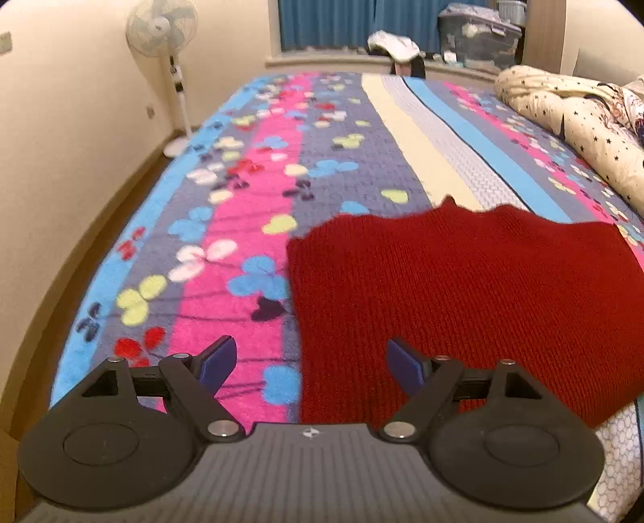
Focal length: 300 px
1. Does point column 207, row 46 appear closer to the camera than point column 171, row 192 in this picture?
no
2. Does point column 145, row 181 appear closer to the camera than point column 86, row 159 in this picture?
no
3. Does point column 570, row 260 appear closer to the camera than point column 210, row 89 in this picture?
yes
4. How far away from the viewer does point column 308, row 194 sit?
43.7 centimeters
